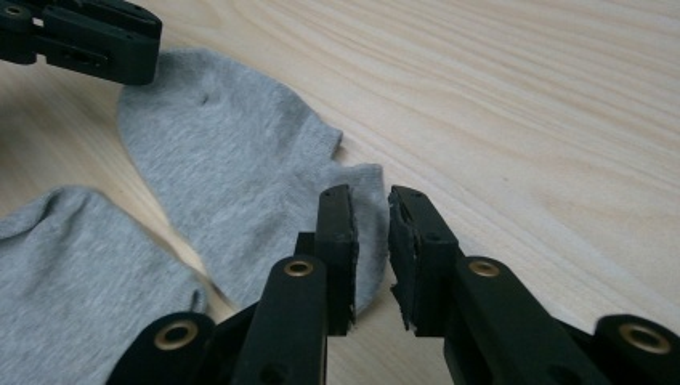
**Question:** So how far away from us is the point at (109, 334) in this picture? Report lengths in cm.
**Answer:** 12.8 cm.

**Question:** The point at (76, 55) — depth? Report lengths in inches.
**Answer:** 5.9 in.

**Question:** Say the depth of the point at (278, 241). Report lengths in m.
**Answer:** 0.129 m.

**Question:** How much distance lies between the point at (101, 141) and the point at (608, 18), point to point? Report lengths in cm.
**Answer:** 26.5 cm.

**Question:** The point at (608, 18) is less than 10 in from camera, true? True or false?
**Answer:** True.

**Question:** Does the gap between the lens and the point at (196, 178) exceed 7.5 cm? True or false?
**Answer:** True.

